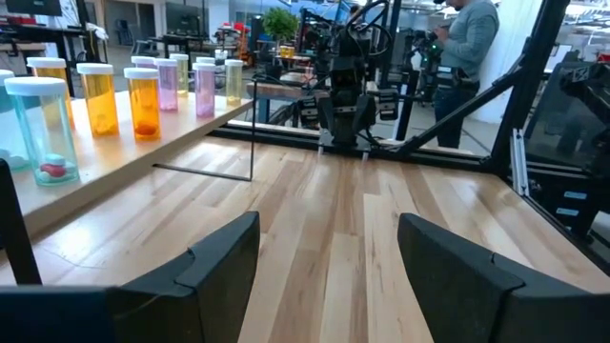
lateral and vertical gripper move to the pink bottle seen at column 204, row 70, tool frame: 13 cm to the left and 5 cm up.
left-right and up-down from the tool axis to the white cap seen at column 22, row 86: 16 cm to the left and 4 cm up.
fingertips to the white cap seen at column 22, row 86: 19 cm.
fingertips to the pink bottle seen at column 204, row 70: 31 cm.
